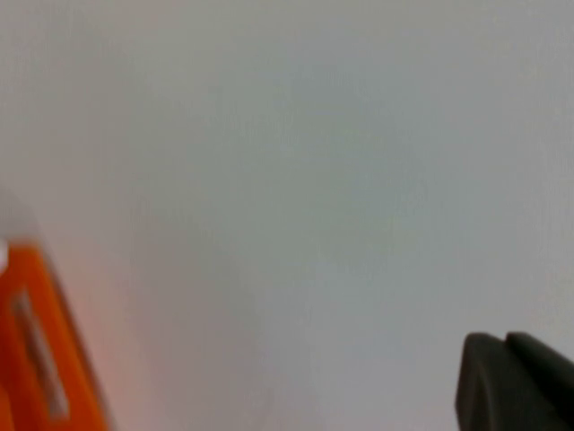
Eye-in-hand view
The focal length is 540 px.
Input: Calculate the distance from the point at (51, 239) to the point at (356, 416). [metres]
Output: 0.321 m
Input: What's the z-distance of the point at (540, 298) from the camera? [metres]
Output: 0.467 m
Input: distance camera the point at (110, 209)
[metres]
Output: 0.488 m
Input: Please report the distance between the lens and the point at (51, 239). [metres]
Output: 0.516 m
